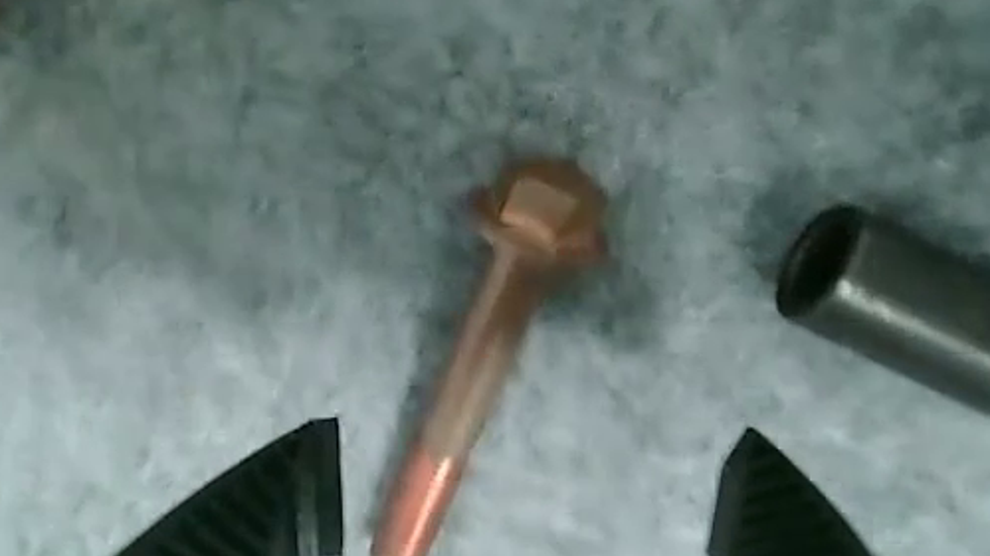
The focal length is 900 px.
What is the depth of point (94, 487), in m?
0.17
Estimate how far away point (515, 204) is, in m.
0.13
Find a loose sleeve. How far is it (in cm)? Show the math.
Location: (913, 313)
Edges: (891, 367), (947, 249)
Apparent size = sqrt((947 - 891)^2 + (367 - 249)^2) = 131 px
True size: about 1.8 cm
Depth = focal length * true size / apparent size = 900 * 1.8 / 131 = 12.4 cm
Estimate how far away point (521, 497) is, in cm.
15.8
